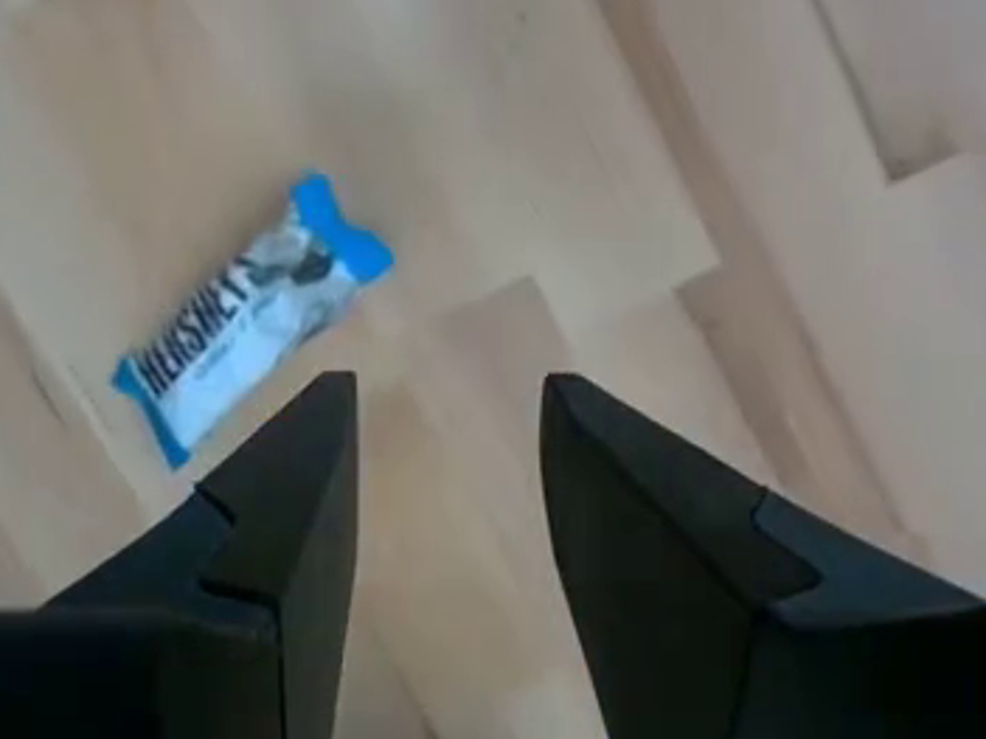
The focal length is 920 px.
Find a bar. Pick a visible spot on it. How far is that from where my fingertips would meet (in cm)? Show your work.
Where the fingertips would meet: at (473, 424), depth ~ 10.9 cm
Bar: at (248, 347), depth ~ 24.1 cm
Forward = object depth - fingertip depth = 24.1 - 10.9 = 13.2 cm
Right of the fingertips ~ -4.6 cm
Down from the fingertips ~ 0.2 cm
Straight-line distance = sqrt(forward**2 + right**2 + down**2) = sqrt(13.2**2 + (-4.6)**2 + 0.2**2) = 14.0 cm
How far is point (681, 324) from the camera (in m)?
0.241
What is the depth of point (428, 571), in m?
0.270
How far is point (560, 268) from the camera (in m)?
0.240
